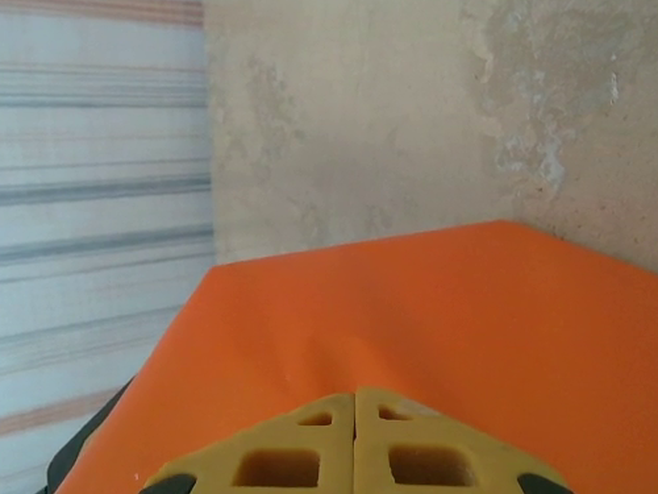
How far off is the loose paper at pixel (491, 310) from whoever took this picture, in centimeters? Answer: 16.6
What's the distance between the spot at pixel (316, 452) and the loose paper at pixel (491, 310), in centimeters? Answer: 10.9
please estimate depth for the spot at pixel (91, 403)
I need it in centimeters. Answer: 74.5
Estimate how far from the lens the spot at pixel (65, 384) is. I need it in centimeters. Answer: 72.2
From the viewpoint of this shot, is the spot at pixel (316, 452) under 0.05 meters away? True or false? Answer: false
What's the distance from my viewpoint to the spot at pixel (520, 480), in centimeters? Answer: 6.2
